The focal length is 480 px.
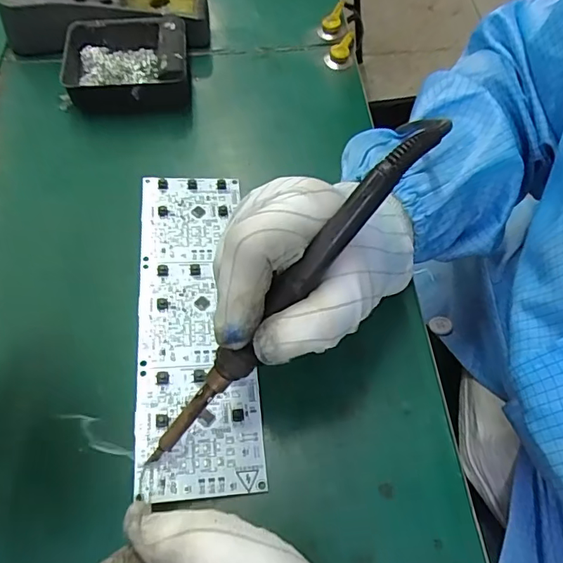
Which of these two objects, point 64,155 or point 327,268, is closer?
point 327,268

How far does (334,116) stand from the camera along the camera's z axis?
39.4 cm

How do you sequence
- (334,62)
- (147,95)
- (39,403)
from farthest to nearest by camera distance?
(334,62), (147,95), (39,403)

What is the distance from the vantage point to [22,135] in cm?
37.6

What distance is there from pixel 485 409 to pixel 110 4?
44.5 cm

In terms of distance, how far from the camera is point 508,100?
31.9 centimetres

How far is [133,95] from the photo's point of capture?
1.222 ft

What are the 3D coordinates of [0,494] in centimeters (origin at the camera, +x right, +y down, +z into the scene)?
(-14.8, 11.2, 25.2)

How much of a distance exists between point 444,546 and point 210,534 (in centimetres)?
12.9

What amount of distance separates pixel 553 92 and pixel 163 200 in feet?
0.851

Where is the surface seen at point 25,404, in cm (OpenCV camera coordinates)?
(-15.8, 7.6, 29.6)

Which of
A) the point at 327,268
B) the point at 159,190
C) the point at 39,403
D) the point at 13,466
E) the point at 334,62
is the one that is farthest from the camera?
the point at 334,62

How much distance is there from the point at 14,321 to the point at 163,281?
11.3 centimetres

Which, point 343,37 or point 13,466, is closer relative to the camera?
point 13,466

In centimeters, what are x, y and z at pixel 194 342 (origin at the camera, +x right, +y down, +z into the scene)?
(-5.1, 3.6, 28.3)

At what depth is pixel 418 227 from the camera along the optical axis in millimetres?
275

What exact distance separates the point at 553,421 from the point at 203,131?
30.4 centimetres

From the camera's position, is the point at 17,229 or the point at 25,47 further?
the point at 25,47

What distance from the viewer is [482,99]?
11.78 inches

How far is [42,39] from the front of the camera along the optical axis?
16.54 inches

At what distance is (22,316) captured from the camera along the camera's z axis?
0.329 metres

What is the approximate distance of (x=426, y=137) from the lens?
20.6 centimetres

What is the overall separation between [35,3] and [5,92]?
7.6cm
